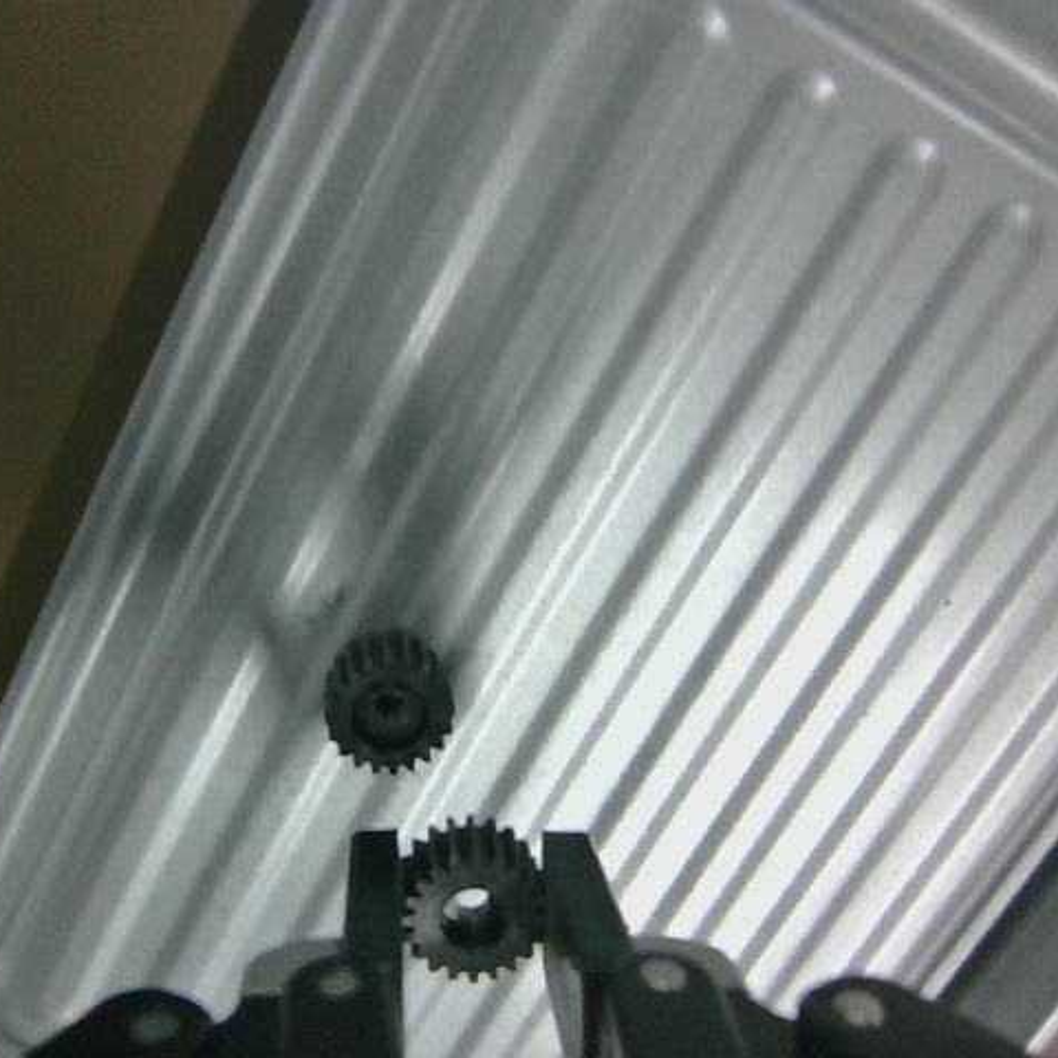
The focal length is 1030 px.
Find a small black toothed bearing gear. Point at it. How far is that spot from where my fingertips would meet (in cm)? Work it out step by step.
Where the fingertips would meet: at (470, 898), depth ≈ 16.0 cm
Small black toothed bearing gear: at (386, 695), depth ≈ 16.9 cm
Forward = object depth - fingertip depth = 16.9 - 16.0 = 0.9 cm
Right of the fingertips ≈ -1.3 cm
Down from the fingertips ≈ -3.0 cm
Straight-line distance = √(forward² + right² + down²) = √(0.9² + (-1.3)² + (-3.0)²) = 3.4 cm
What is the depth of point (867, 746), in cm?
18.5
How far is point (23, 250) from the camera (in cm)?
15.8
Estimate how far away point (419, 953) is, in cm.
12.2
